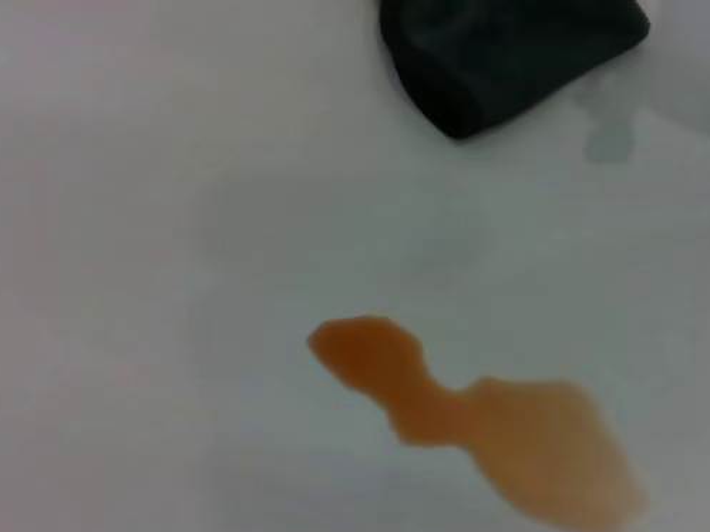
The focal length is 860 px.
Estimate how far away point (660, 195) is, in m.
0.348
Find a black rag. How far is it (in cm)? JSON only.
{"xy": [475, 60], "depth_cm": 35.1}
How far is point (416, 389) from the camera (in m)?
0.294
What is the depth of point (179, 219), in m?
0.323
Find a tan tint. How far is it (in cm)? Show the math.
Position in the image: (538, 440)
Edges: (331, 321), (645, 504)
Apparent span = sqrt((645 - 331)^2 + (504 - 321)^2) = 363 px
Actual span: about 12.2 cm
Distance = focal length * actual span / apparent span = 860 * 12.2 / 363 = 28.9 cm
